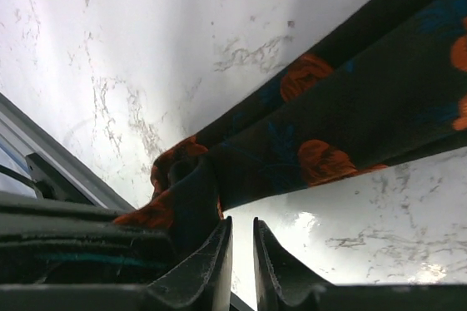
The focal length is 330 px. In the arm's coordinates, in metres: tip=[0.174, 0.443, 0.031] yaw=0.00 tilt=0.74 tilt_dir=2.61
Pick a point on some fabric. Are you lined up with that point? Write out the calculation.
Fabric: pixel (411, 81)
Spot straight below the gripper: (265, 208)
Error right in the image ≈ 0.055 m
Error up in the image ≈ 0.072 m
Image right, in the arm's axes = (cos(yaw), sin(yaw)) = (cos(0.00), sin(0.00)) = (1.000, 0.000)
Image up, in the arm's axes = (-sin(yaw), cos(yaw)) = (0.000, 1.000)
Move = error right · image right + error up · image up = 0.055 · (1.000, 0.000) + 0.072 · (0.000, 1.000) = (0.055, 0.072) m
Target = tip + move = (0.174, 0.443) + (0.055, 0.072) = (0.229, 0.515) m
Distance to move = √(0.055² + 0.072²) = 0.091 m
Lined up (within 0.02 m)? 0.091 ≥ 0.02, so no
